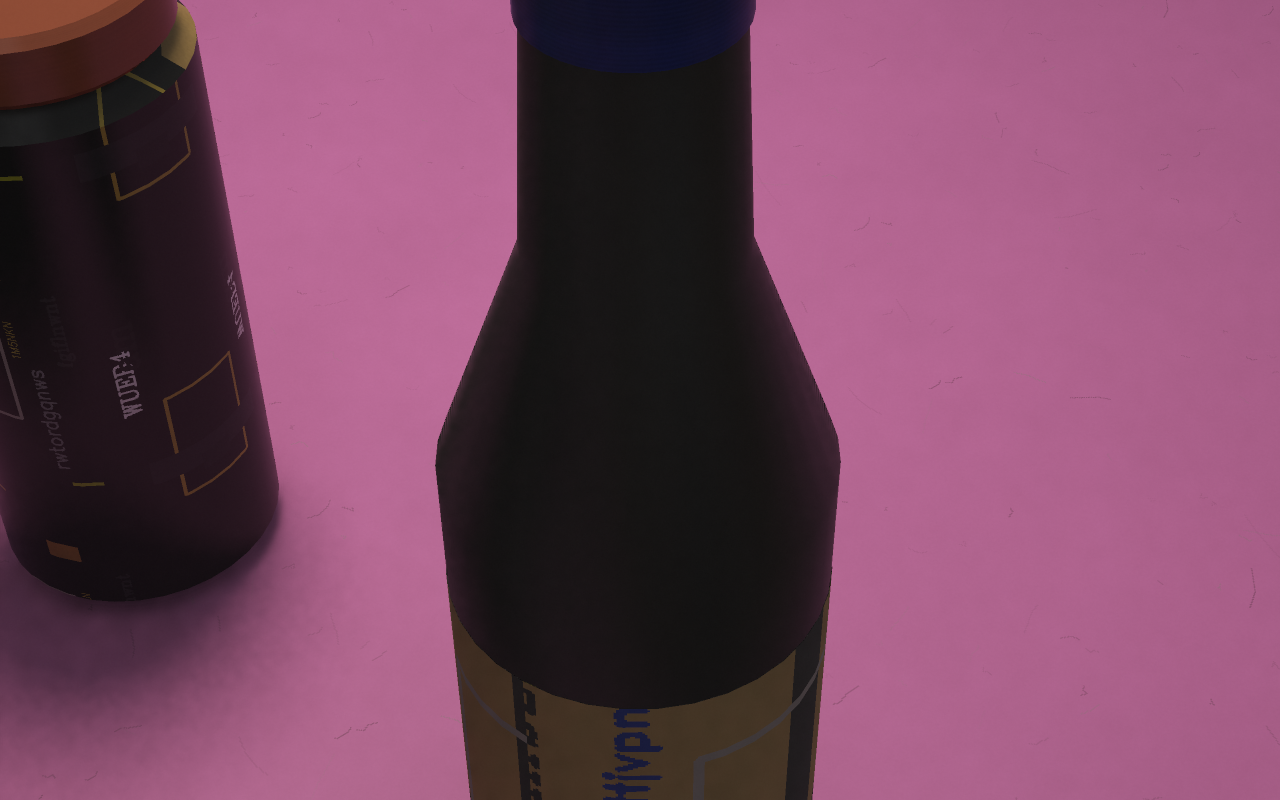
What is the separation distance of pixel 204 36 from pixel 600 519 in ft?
1.350

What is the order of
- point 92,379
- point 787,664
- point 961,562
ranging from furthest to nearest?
point 961,562 > point 92,379 > point 787,664

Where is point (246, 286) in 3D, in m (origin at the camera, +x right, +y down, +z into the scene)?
(-0.107, -0.031, 0.541)

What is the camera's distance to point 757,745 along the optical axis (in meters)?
0.304

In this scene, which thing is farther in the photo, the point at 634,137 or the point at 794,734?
the point at 794,734

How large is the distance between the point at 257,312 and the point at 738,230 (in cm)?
30.0

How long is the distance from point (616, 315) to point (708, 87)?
3.4cm

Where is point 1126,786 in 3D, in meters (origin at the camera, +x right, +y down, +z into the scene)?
(0.102, 0.081, 0.417)

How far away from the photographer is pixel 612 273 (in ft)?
0.827

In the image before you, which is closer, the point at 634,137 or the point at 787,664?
the point at 634,137

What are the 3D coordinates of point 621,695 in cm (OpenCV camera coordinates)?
(-0.3, 4.3, 28.6)

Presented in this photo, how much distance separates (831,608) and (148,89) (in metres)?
0.190

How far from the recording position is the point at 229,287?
42.2 centimetres

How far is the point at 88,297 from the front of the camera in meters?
0.391

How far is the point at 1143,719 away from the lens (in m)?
0.430

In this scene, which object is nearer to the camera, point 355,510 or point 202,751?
point 202,751

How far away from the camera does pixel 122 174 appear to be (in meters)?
0.378

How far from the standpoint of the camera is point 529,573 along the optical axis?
0.275 meters

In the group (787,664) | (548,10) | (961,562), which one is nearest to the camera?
(548,10)

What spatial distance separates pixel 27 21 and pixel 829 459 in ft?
0.570

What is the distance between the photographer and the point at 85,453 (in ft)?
1.371

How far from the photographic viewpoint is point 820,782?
1.374 feet

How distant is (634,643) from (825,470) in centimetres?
3.7
